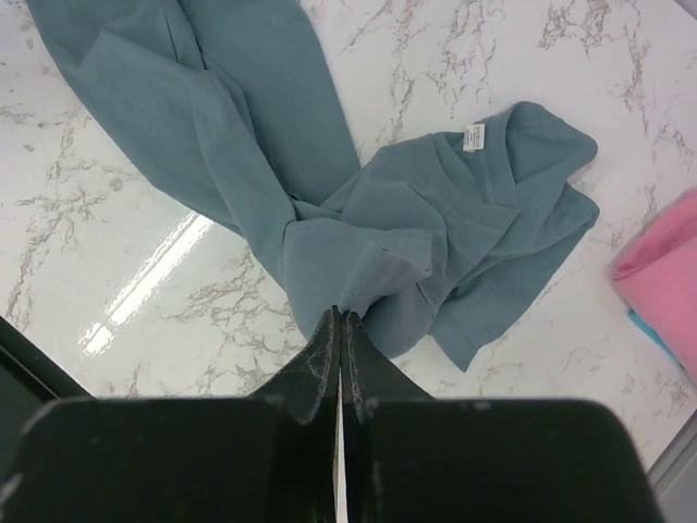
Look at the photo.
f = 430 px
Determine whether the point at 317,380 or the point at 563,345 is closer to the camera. The point at 317,380
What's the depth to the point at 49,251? 41.3 centimetres
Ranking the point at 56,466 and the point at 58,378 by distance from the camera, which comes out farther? The point at 58,378
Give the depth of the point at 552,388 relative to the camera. 42.8 centimetres
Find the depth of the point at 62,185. 41.5 centimetres
